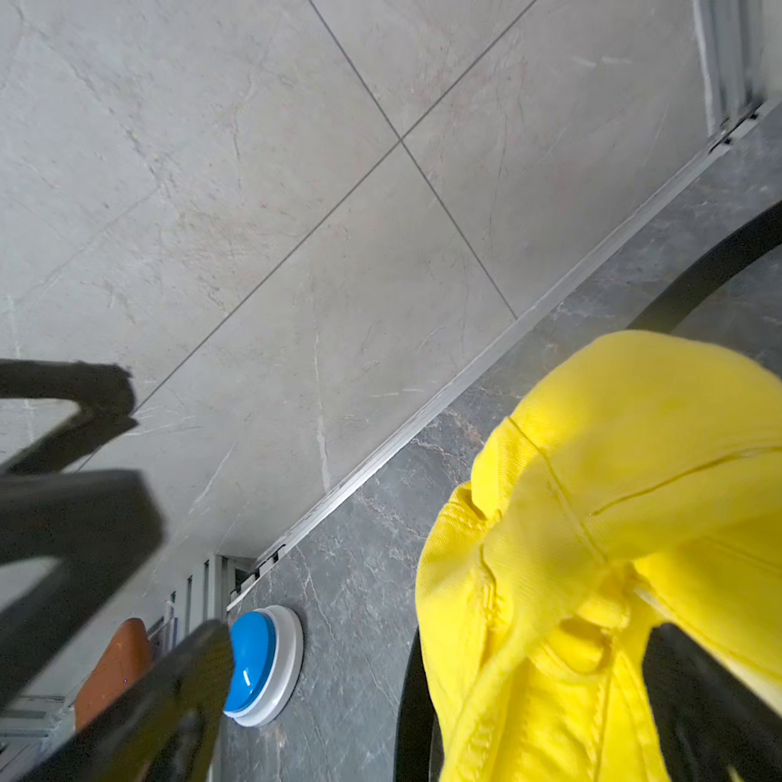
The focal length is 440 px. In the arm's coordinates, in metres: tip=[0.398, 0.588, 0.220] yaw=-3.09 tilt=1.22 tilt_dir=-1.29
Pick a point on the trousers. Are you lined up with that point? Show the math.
Trousers: at (721, 474)
Going straight down, the gripper lands at: (608, 707)
Offset right in the picture ≈ 0.066 m
Offset up in the picture ≈ 0.053 m
Picture right, in the arm's axes = (cos(yaw), sin(yaw)) = (cos(-3.09), sin(-3.09)) = (-0.999, -0.052)
Picture up, in the arm's axes = (-sin(yaw), cos(yaw)) = (0.052, -0.999)
Move = offset right × picture right + offset up × picture up = 0.066 × (-0.999, -0.052) + 0.053 × (0.052, -0.999) = (-0.063, -0.056) m
Target = tip + move = (0.398, 0.588) + (-0.063, -0.056) = (0.335, 0.532) m
Length of the move = √((-0.063)² + (-0.056)²) = 0.084 m
Lined up (within 0.02 m)? 0.084 ≥ 0.02, so no
